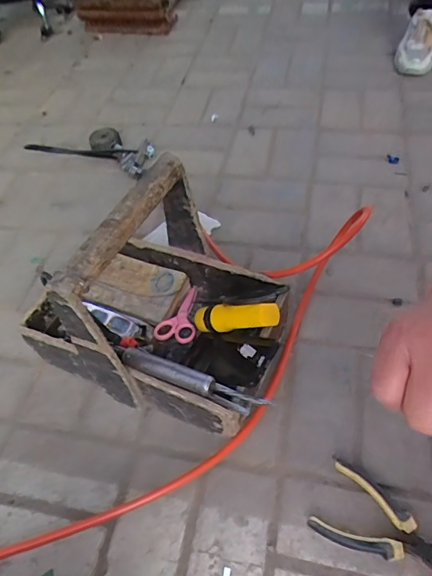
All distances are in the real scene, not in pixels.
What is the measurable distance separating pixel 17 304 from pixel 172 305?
0.304 meters

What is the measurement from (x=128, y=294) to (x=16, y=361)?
213 millimetres

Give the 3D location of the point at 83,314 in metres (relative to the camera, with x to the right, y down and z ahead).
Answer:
(-0.138, 0.027, 0.456)

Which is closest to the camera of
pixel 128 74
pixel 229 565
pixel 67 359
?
pixel 229 565

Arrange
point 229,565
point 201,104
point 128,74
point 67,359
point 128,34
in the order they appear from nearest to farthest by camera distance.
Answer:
point 229,565 < point 67,359 < point 201,104 < point 128,74 < point 128,34

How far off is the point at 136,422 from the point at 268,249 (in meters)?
0.382

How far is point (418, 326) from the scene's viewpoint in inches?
9.23

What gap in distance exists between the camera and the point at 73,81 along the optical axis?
128.0 cm

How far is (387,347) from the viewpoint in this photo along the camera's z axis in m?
0.235

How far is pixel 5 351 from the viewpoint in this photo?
72.2cm

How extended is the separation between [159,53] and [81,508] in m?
1.244

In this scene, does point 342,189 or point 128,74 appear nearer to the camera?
point 342,189

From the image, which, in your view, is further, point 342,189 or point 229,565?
point 342,189

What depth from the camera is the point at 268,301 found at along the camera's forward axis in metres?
0.565

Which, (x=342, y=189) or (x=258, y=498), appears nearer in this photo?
(x=258, y=498)

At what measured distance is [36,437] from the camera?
2.049ft

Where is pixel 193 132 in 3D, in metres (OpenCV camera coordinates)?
(-0.052, -0.367, 1.022)

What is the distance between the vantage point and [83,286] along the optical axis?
1.446 ft

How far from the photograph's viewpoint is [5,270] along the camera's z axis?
819mm

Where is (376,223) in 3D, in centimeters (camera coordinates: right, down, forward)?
(29.0, -11.7, 78.8)

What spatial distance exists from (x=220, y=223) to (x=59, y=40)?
104.2 centimetres

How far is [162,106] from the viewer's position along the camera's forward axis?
1072 millimetres
